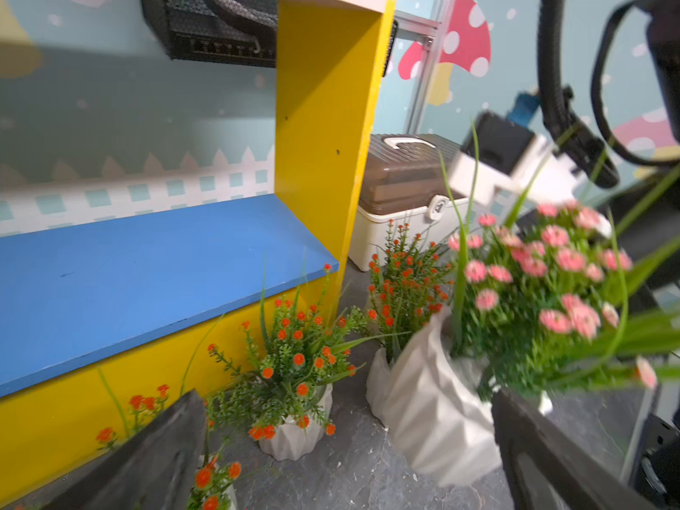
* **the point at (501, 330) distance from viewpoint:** 0.149 m
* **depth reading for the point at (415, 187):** 0.535 m
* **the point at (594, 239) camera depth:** 0.140 m
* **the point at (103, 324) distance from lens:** 0.260 m
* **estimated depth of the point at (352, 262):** 0.612 m
